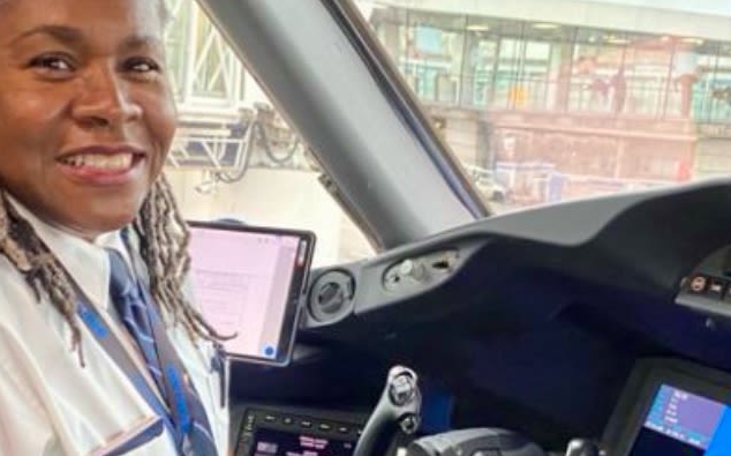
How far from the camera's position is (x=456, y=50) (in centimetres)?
219

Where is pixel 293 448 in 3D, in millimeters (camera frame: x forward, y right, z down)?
(1919, -135, 414)

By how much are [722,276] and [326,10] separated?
1.11 meters

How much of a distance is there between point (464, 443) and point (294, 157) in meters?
1.12

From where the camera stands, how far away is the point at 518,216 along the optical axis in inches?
59.3

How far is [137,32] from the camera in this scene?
1047 millimetres

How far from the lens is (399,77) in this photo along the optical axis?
2264 mm

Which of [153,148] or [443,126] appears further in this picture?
[443,126]

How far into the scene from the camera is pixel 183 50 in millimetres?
1916

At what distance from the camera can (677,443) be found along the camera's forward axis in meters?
1.57

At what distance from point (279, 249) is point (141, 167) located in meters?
0.87

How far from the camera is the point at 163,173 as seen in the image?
1320 mm

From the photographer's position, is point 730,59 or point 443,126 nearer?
point 730,59

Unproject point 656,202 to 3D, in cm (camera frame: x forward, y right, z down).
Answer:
(134, 36, -3)

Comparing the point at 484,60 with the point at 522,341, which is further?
the point at 484,60

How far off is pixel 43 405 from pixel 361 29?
1.50 metres

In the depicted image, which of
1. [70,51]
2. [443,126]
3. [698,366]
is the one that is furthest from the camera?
[443,126]

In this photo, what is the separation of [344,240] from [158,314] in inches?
43.0

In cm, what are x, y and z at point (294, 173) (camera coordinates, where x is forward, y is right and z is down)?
(233, -16, -12)

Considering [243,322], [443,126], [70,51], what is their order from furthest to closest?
[443,126] > [243,322] > [70,51]

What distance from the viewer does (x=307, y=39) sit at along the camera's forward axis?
85.2 inches

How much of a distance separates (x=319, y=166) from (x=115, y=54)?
125cm

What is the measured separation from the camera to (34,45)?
973 millimetres
